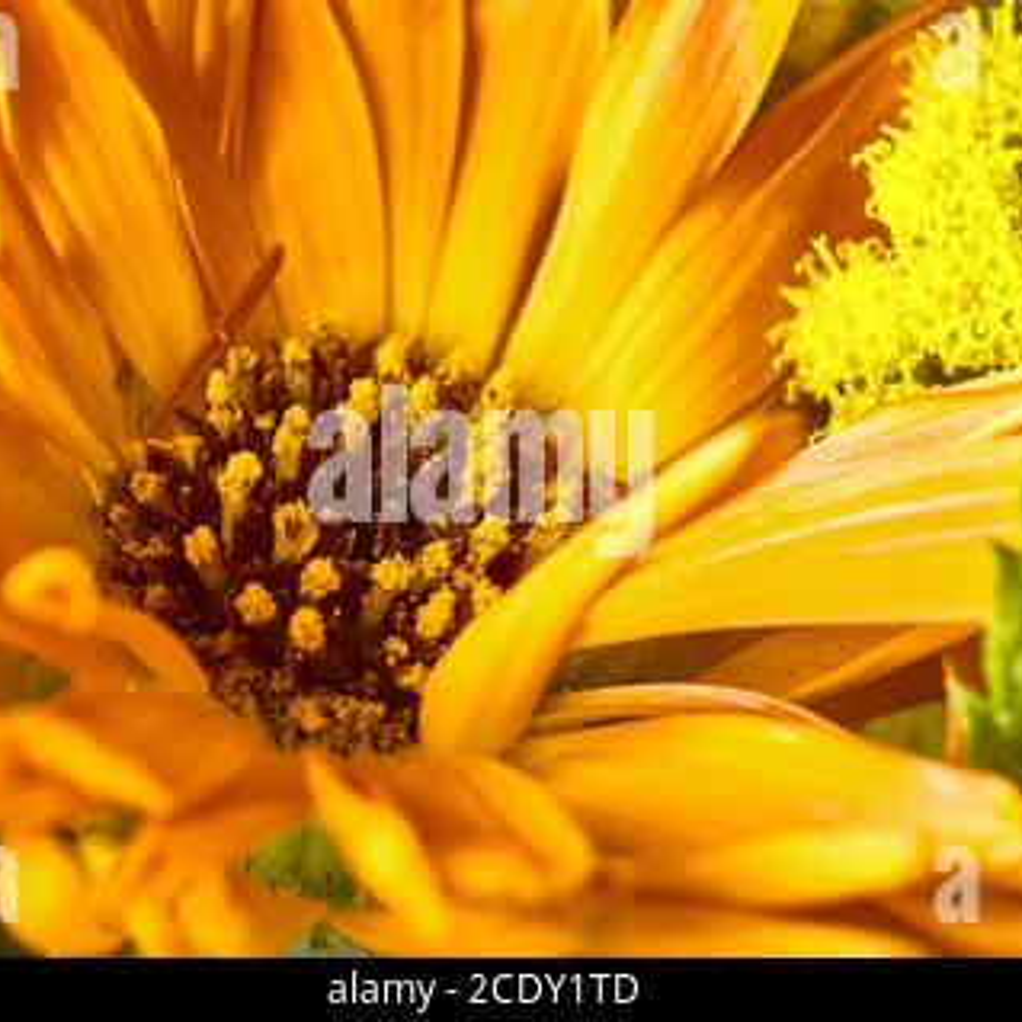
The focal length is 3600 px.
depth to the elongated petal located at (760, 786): 11.3 cm
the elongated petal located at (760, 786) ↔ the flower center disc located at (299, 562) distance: 2.2 cm
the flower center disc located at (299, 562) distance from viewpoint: 12.6 cm
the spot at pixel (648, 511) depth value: 11.7 cm
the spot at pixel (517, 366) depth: 13.1 cm
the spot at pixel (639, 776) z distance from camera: 11.4 cm
